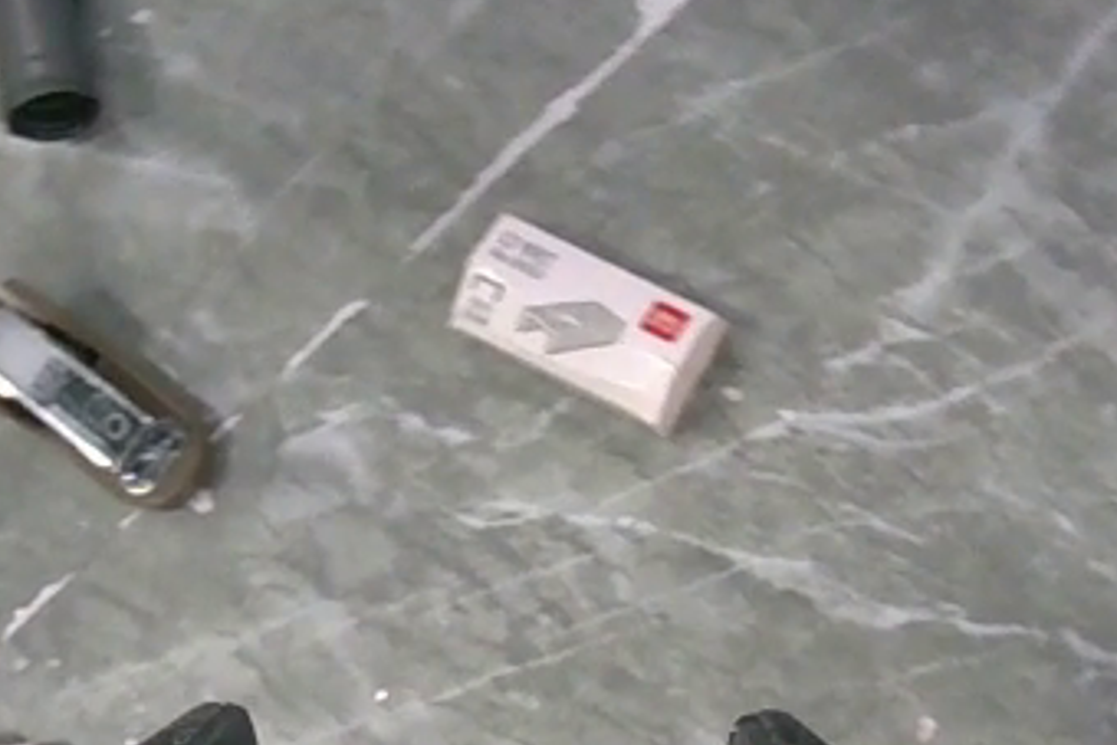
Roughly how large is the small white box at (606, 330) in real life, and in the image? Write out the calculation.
Actual size ≈ 5.6 cm
Opposite edges: (472, 262), (697, 377)
Size in pixels = sqrt((697 - 472)^2 + (377 - 262)^2) = 253 px
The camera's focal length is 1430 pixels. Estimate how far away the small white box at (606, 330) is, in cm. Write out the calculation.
Distance = focal length * actual size / size in pixels = 1430 * 5.6 / 253 = 31.7 cm
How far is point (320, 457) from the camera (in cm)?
34.1
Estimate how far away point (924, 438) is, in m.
0.311
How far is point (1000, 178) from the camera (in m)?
0.314
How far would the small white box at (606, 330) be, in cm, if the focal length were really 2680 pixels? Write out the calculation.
Distance = focal length * actual size / size in pixels = 2680 * 5.6 / 253 = 59.3 cm
